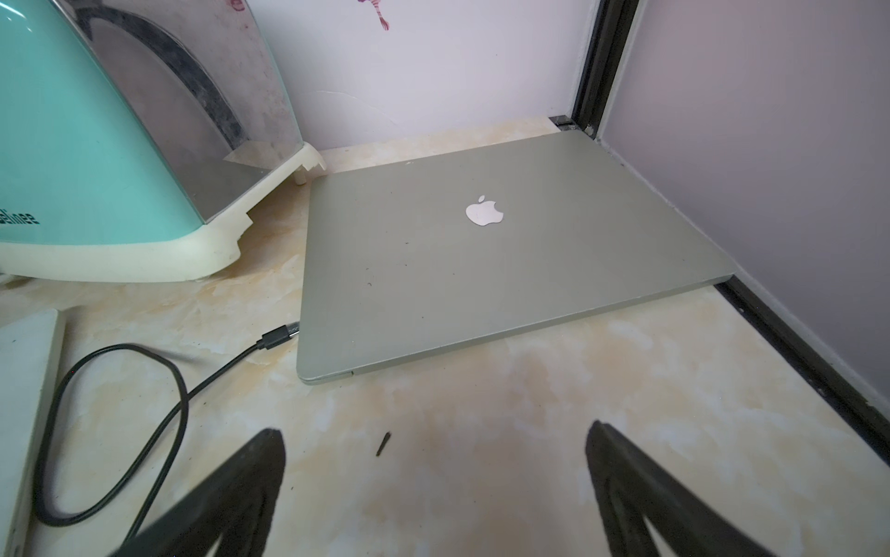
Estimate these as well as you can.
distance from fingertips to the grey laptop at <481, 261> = 7 inches
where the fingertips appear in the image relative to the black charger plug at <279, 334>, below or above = below
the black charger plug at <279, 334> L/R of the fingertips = left
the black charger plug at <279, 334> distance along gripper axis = 5 inches
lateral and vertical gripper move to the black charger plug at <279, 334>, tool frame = left 5 inches, down 2 inches
